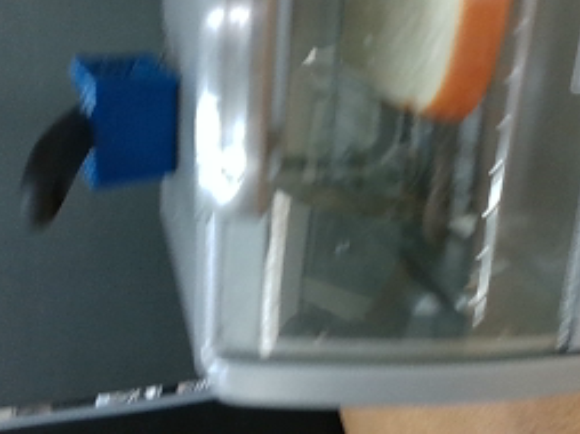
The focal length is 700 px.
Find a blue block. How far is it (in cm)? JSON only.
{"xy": [129, 94], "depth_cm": 31.8}
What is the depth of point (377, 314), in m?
0.302
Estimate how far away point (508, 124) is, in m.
0.276
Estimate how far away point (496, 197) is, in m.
0.286
